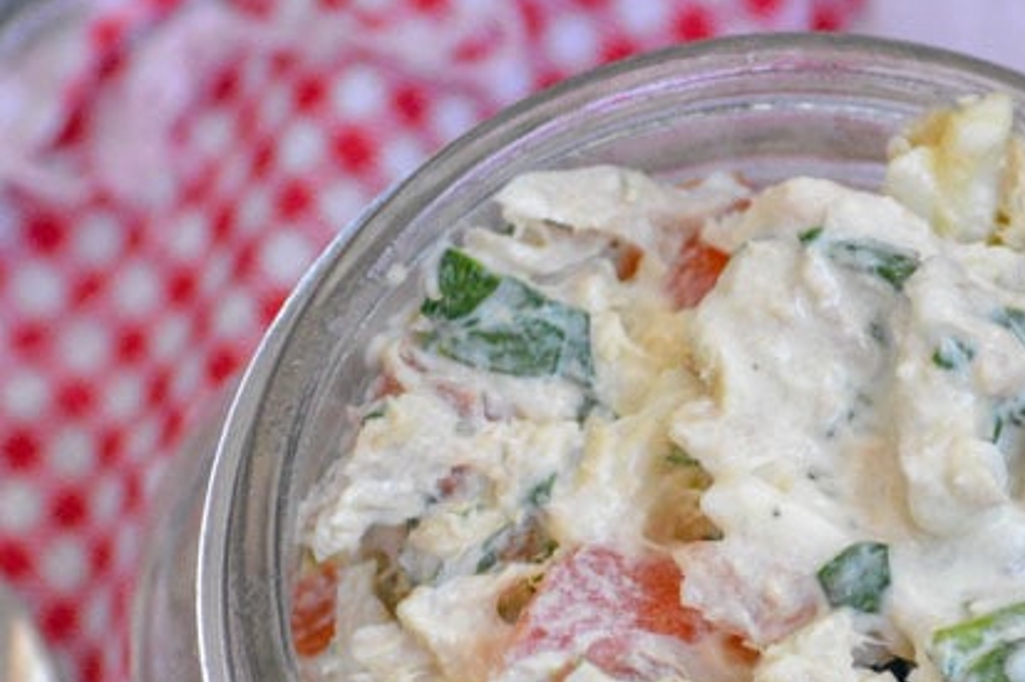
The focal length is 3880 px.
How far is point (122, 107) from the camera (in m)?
0.38
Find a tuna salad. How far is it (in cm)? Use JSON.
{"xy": [807, 593], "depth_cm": 26.6}
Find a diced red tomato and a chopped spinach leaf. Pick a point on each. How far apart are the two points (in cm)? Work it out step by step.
Diced red tomato: pixel (604, 618), depth ≈ 26.9 cm
Chopped spinach leaf: pixel (505, 323), depth ≈ 28.1 cm
Gap in the image plane ≈ 2.3 cm
Depth gap = 28.1 - 26.9 = 1.2 cm
Total distance = sqrt(gap in the image plane^2 + depth gap^2) = sqrt(2.3^2 + 1.2^2) = 2.6 cm
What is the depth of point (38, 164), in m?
0.38
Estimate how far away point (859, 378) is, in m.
0.27
